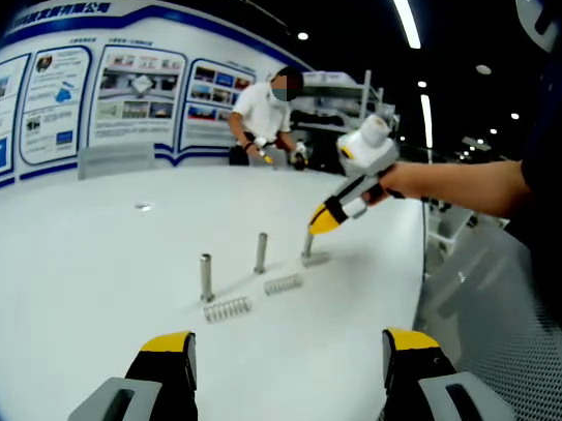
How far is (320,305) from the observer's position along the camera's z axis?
0.817 ft

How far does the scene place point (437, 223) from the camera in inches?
44.37

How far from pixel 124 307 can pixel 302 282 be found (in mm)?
234

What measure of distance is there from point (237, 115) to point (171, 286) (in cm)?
142.8

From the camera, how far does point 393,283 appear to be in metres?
0.31

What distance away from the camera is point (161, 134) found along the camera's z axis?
1.92 meters

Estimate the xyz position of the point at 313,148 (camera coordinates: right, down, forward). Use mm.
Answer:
(382, -753, 2557)

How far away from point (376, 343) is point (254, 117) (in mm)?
1589

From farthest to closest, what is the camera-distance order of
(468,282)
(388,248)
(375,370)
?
(388,248) → (468,282) → (375,370)

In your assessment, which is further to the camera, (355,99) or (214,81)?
(355,99)

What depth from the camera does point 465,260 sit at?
249 millimetres

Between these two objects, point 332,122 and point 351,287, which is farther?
point 332,122

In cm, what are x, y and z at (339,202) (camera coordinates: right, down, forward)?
(8.7, -1.3, 31.7)

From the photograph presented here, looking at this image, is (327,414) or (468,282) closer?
(327,414)

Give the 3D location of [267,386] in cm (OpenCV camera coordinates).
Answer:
(-1.2, 14.2, 13.6)

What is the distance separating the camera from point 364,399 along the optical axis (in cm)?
12.4

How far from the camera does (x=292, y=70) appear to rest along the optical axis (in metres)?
1.37

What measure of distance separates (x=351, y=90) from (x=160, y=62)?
2113 mm

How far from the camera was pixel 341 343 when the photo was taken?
0.624 feet

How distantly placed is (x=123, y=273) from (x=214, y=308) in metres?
0.15

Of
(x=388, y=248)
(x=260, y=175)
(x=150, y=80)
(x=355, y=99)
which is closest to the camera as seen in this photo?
(x=388, y=248)

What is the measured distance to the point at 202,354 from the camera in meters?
0.15

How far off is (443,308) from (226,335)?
289 millimetres
